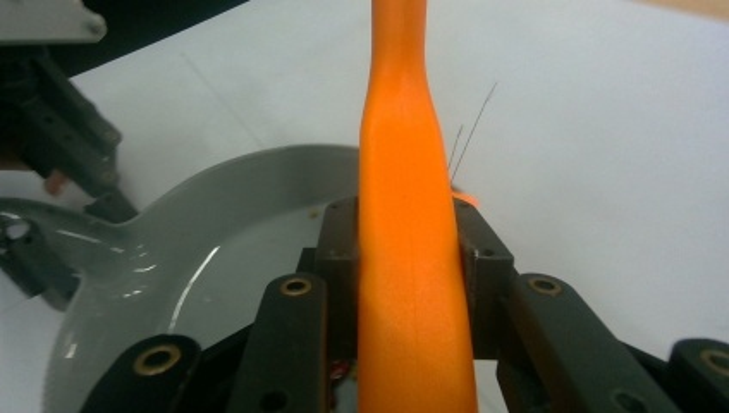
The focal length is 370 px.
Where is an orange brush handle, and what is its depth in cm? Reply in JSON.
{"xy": [416, 357], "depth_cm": 7.2}
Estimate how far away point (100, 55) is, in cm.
36.6
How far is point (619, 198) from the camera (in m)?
0.184
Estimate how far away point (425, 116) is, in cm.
10.6
